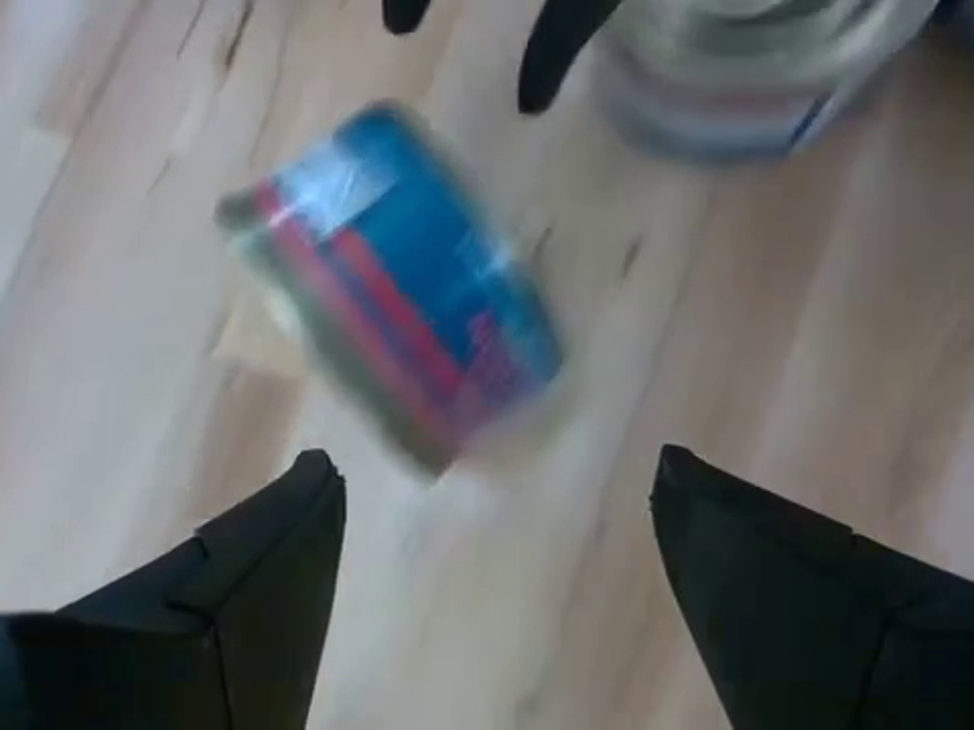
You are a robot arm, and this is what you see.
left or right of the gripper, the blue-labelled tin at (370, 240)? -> left
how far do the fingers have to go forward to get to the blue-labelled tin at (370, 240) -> 3.0 centimetres
